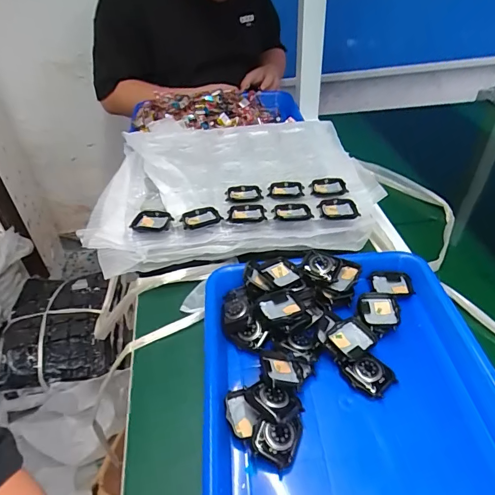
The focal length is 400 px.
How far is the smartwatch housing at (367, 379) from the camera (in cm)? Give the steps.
Endpoints: (344, 360), (382, 397)
Actual size ≈ 4.8 cm
Size in the image = √((382 - 344)² + (397 - 360)²) = 53 px
Depth = focal length · actual size / size in the image = 400 · 4.8 / 53 = 36.2 cm
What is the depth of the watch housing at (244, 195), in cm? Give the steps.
Endpoints: (225, 194), (261, 192)
Actual size ≈ 4.7 cm
Size in the image = √((261 - 225)² + (194 - 192)²) = 36 px
Depth = focal length · actual size / size in the image = 400 · 4.7 / 36 = 52.2 cm
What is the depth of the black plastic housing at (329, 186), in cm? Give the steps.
Endpoints: (310, 188), (345, 184)
Actual size ≈ 4.7 cm
Size in the image = √((345 - 310)² + (188 - 184)²) = 35 px
Depth = focal length · actual size / size in the image = 400 · 4.7 / 35 = 53.7 cm
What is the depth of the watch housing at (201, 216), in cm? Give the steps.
Endpoints: (180, 221), (218, 212)
Actual size ≈ 4.8 cm
Size in the image = √((218 - 180)² + (221 - 212)²) = 39 px
Depth = focal length · actual size / size in the image = 400 · 4.8 / 39 = 49.2 cm
